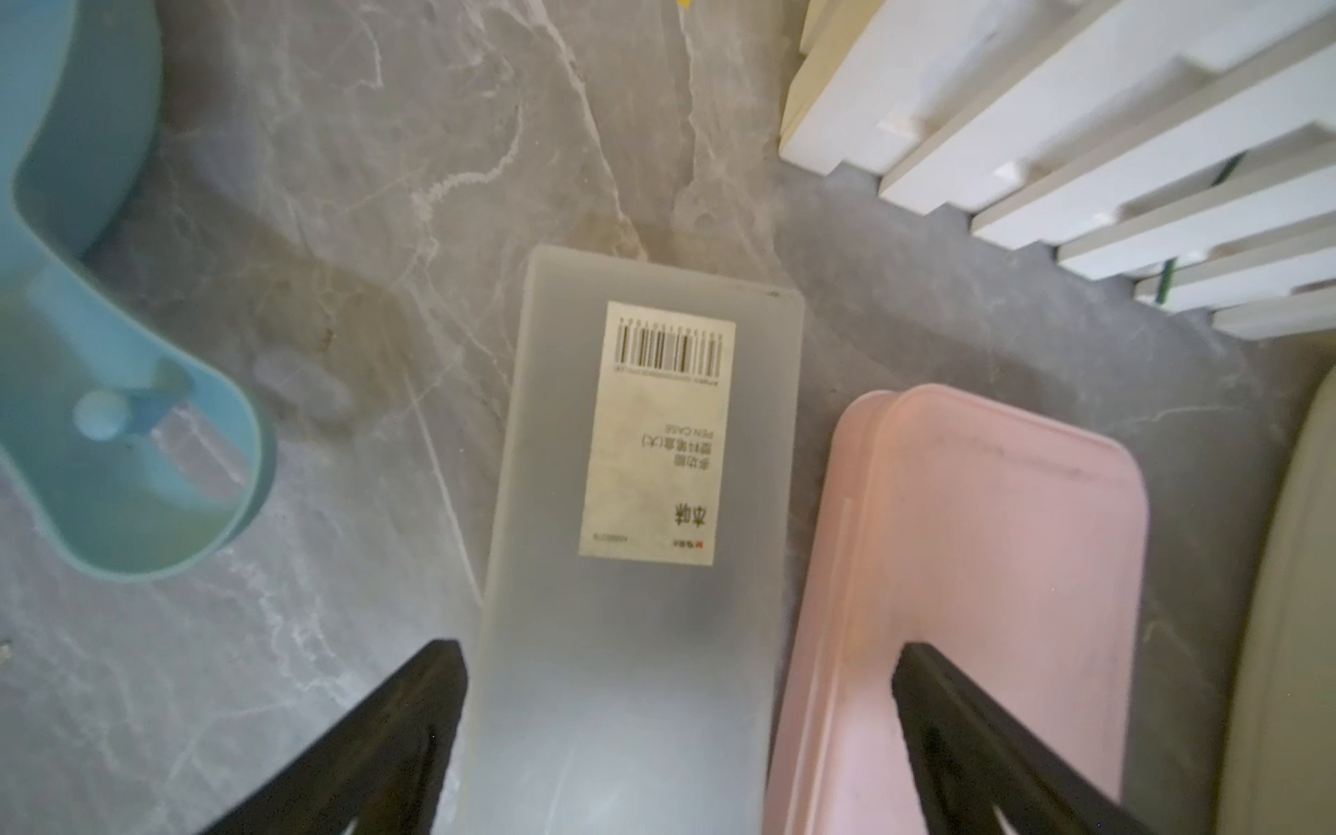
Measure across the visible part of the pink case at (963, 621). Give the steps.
True size ≈ 9.1 cm
Edges: (802, 604), (1135, 640)
Size in pixels = √((1135 − 802)² + (640 − 604)²) = 335 px
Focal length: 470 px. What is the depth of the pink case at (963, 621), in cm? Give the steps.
Distance from the camera = focal length × true size ÷ size in pixels = 470 × 9.1 ÷ 335 = 12.8 cm
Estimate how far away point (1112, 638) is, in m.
0.128
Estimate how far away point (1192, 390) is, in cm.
17.5
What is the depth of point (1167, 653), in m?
0.165
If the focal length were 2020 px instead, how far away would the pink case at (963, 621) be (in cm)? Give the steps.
Distance from the camera = focal length × true size ÷ size in pixels = 2020 × 9.1 ÷ 335 = 54.9 cm
